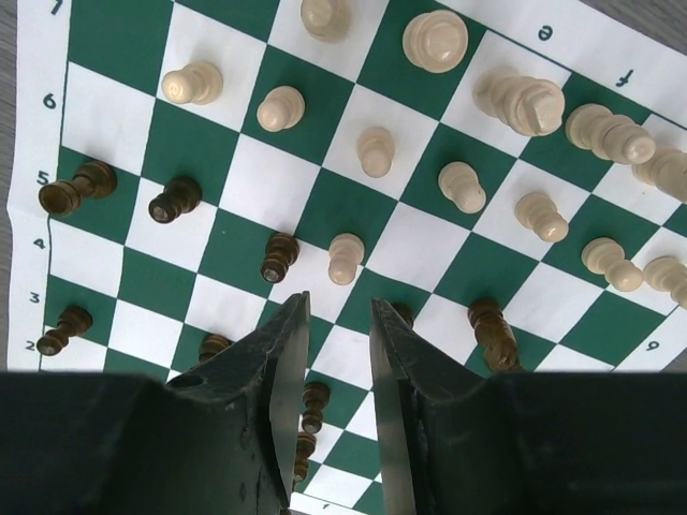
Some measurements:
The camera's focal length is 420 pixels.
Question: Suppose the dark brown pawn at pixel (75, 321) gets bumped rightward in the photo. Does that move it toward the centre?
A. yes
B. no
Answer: A

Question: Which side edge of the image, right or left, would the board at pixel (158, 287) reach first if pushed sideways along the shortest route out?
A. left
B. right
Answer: A

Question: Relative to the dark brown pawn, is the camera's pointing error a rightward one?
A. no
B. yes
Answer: B

